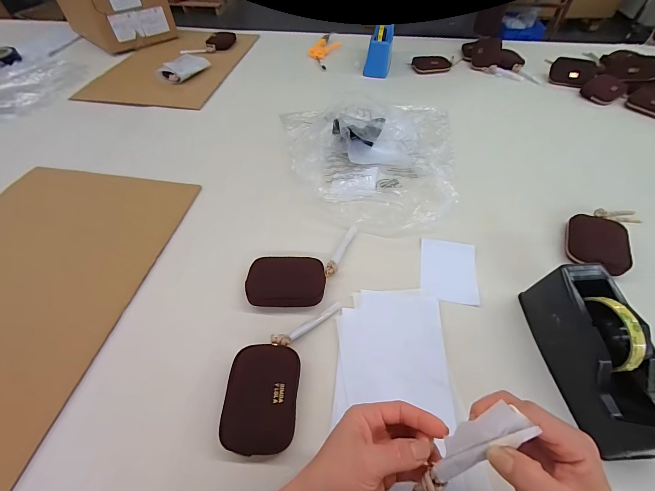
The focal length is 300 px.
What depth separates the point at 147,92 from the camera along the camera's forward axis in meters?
0.818

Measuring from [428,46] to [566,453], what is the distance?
3.864ft

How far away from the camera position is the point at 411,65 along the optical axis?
2.981ft

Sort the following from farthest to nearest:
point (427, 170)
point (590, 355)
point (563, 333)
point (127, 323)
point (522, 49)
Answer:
point (522, 49), point (427, 170), point (127, 323), point (563, 333), point (590, 355)

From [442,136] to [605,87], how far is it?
482 mm

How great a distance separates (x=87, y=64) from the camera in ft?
3.020

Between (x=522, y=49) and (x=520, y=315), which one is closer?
(x=520, y=315)

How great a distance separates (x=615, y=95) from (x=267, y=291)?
38.69 inches

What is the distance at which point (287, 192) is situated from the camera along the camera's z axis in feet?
1.900

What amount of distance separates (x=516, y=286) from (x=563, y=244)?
0.418 ft

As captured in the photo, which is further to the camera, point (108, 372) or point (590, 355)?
point (108, 372)

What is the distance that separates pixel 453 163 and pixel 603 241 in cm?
29.1

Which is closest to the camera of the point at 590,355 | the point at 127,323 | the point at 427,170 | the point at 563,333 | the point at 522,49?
the point at 590,355

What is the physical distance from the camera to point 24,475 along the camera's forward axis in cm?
32.1

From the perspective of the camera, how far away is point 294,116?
0.738 meters

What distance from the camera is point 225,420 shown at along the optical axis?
333 millimetres

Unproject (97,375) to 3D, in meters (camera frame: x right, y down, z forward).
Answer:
(-0.296, 0.167, 0.382)

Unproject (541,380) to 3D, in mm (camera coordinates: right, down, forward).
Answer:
(274, 173, 379)

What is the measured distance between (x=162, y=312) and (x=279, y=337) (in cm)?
18.3

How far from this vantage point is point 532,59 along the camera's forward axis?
0.920 meters

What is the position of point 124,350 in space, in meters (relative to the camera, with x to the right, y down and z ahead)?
(-0.277, 0.143, 0.403)

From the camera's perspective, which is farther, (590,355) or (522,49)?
(522,49)

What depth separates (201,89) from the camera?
851 mm
